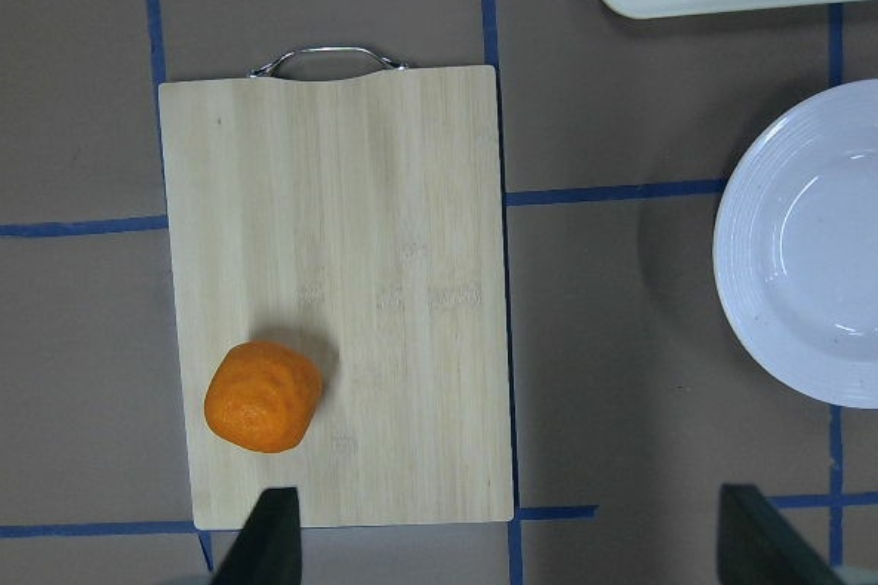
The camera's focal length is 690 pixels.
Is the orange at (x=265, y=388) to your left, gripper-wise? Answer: Yes.
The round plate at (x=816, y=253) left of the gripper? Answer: No.
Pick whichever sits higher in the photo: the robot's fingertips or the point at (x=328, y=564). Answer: The robot's fingertips.
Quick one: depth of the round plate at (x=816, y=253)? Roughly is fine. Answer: About 49 cm.
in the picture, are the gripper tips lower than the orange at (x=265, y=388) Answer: Yes.
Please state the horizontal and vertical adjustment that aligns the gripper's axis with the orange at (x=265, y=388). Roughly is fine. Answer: Left 13 cm; down 6 cm.
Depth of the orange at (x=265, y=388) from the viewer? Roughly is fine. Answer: About 44 cm.
